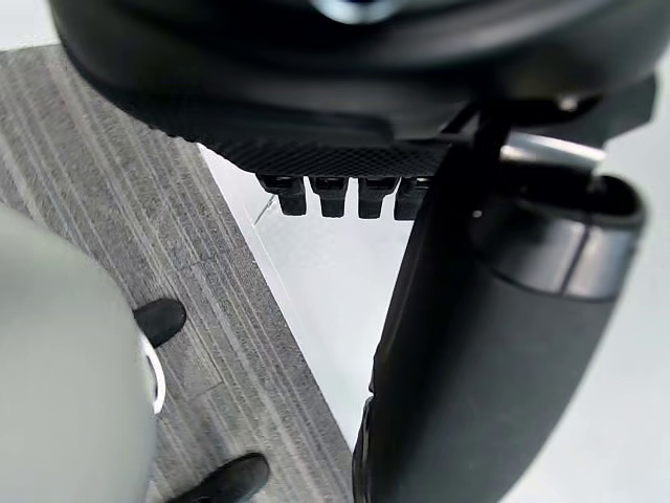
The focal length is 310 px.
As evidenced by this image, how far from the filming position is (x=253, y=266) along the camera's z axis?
62.0 centimetres

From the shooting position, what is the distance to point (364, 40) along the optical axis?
36 millimetres

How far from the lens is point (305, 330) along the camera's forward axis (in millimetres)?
554

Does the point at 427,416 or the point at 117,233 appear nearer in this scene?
the point at 427,416

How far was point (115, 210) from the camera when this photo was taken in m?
0.531

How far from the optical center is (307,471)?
2.005 ft

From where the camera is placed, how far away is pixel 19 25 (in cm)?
44.3

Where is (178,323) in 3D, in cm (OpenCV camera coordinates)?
(-30.0, 9.7, 54.0)

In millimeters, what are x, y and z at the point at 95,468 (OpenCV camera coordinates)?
(-108, 85, 129)

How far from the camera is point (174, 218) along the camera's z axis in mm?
568

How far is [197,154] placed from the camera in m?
0.596

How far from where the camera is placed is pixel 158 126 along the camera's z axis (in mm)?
55

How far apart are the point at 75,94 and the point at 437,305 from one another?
72.9 cm

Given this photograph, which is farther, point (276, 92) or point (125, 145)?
point (125, 145)

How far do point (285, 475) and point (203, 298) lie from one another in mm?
368

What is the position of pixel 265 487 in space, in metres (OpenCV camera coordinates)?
(-0.159, 0.405, 0.575)

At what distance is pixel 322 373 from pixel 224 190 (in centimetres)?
39.1

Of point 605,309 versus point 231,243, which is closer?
point 605,309

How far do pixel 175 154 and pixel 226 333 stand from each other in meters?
0.346

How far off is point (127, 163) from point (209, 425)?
1.577 ft

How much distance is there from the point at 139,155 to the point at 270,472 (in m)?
0.621
